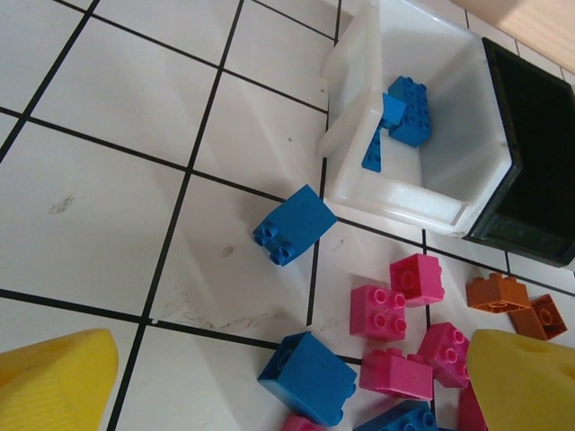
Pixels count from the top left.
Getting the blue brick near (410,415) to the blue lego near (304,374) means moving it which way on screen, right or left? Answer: left
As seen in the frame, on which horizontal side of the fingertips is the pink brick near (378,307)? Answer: right
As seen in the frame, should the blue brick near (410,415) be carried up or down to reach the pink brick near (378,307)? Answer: up
